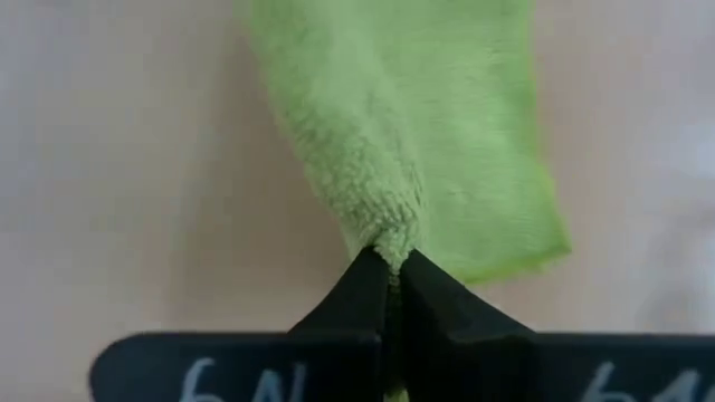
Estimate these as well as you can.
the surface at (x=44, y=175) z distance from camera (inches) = 5.3
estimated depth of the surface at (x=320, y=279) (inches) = 6.2
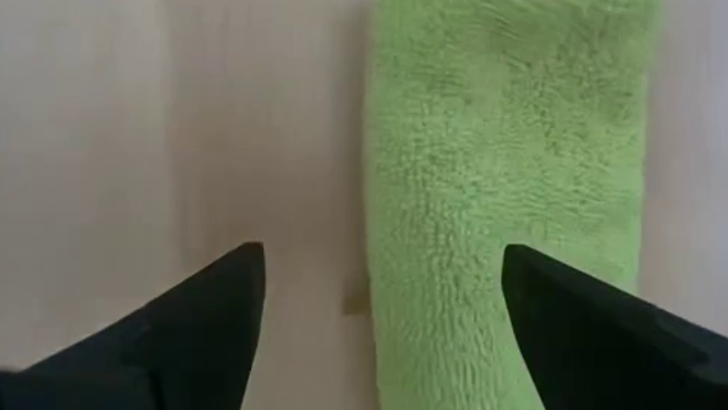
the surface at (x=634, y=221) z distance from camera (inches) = 6.7
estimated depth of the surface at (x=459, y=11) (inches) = 5.5
